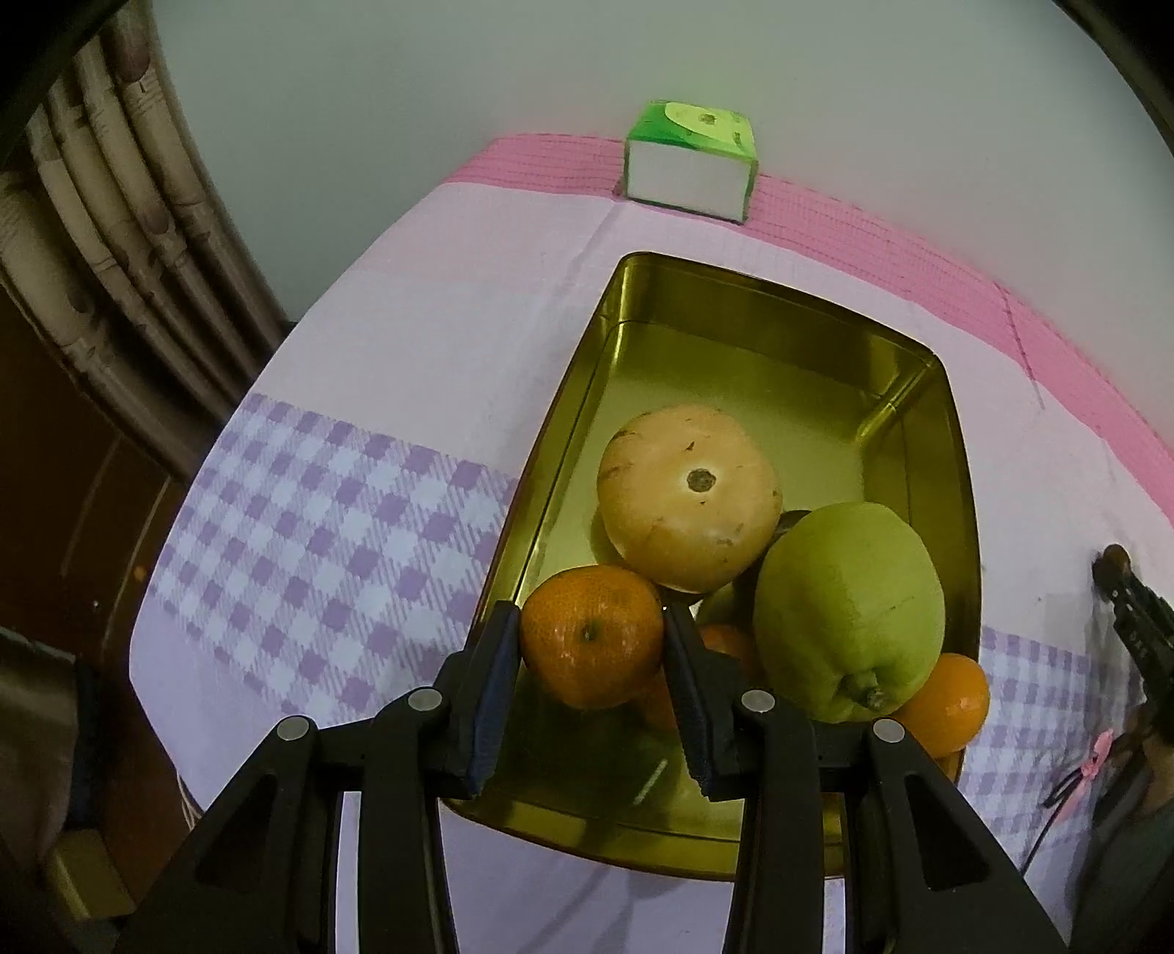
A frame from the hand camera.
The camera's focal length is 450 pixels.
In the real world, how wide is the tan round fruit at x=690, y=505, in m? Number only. 0.060
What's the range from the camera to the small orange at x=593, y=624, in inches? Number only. 4.0
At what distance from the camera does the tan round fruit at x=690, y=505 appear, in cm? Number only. 13.7
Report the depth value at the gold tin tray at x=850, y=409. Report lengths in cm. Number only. 21.2
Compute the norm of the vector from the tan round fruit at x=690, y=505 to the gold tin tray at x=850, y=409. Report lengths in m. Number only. 0.143
